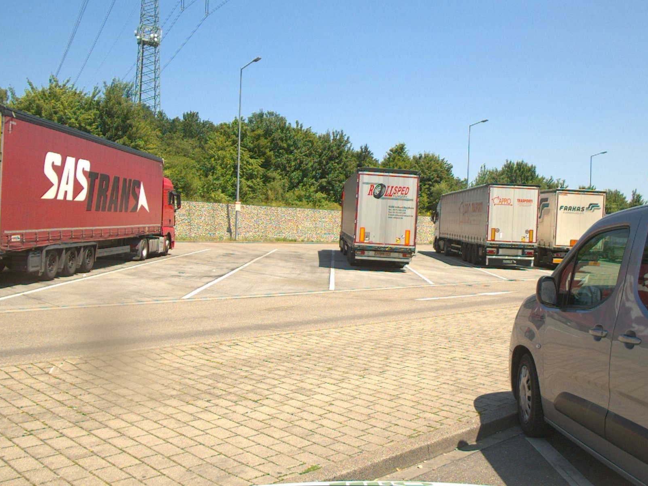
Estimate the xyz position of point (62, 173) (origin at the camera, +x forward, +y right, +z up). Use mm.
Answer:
(18035, -7099, 1794)

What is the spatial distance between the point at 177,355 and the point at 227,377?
3.74 ft

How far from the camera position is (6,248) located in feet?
50.0

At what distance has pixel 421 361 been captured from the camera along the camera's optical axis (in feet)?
24.7

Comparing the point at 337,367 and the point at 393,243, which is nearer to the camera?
the point at 337,367

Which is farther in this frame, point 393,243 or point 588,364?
point 393,243

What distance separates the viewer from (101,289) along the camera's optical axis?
1662cm

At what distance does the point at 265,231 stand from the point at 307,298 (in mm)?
34871

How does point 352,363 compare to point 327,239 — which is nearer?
point 352,363

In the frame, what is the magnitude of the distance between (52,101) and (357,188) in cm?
2688

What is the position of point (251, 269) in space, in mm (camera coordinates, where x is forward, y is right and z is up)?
(24633, -2712, -929)

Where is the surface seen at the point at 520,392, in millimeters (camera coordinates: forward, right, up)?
(5539, 1677, -1214)

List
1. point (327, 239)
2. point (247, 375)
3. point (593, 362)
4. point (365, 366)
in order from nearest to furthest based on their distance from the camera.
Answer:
point (593, 362) < point (247, 375) < point (365, 366) < point (327, 239)

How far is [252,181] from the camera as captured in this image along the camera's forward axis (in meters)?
52.8

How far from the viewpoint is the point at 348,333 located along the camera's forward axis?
30.5 ft

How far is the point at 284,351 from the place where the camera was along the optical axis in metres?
7.91

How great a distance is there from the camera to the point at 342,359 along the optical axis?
743cm

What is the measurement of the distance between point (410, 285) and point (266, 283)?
476 cm

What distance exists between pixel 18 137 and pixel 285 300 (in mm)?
7174

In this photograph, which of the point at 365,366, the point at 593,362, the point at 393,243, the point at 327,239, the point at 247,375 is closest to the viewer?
the point at 593,362

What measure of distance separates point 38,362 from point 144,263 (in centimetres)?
1802

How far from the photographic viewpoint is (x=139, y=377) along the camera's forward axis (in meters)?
6.33

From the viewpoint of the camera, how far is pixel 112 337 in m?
9.40
